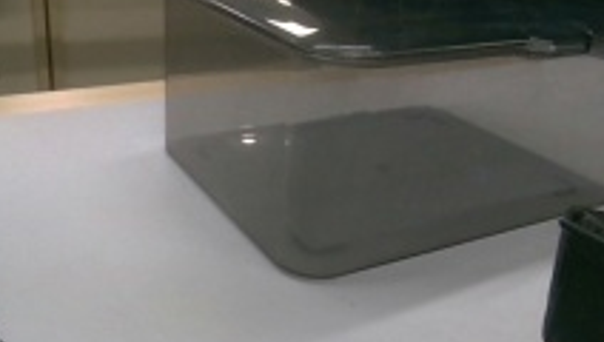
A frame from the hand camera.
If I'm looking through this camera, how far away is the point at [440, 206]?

28.6 centimeters

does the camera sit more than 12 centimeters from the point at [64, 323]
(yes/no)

Yes

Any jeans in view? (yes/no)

No

